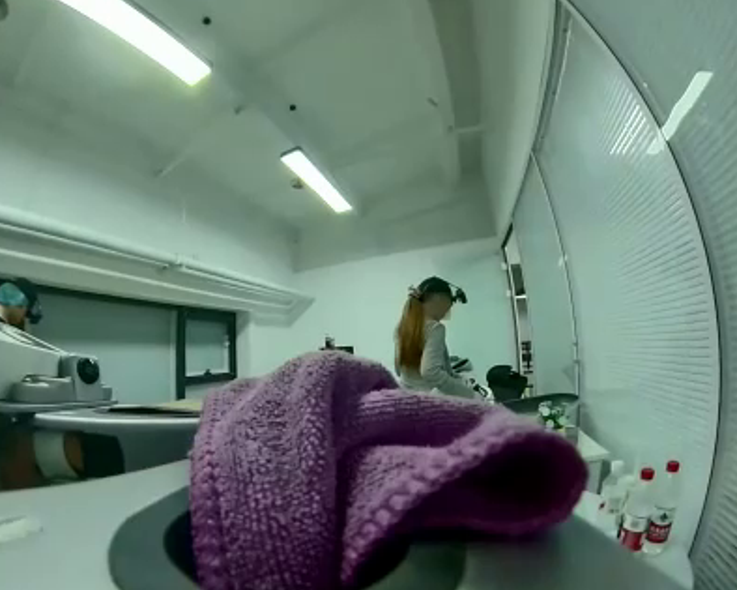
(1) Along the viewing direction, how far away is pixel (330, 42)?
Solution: Approx. 1.78m.
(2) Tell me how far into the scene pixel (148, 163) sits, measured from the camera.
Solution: Approx. 2.14m.
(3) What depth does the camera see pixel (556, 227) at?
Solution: Approx. 1.70m.
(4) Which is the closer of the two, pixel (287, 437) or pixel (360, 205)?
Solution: Pixel (287, 437).
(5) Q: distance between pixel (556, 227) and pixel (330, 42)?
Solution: Approx. 2.10m.
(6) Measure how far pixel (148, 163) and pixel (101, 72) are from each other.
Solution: Approx. 1.06m.
